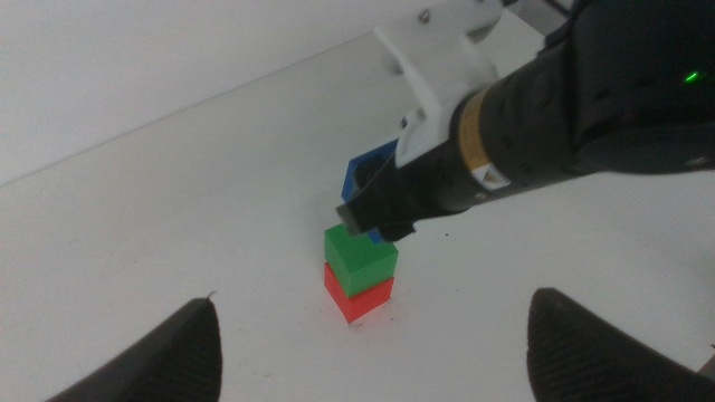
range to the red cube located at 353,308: 48.4 cm
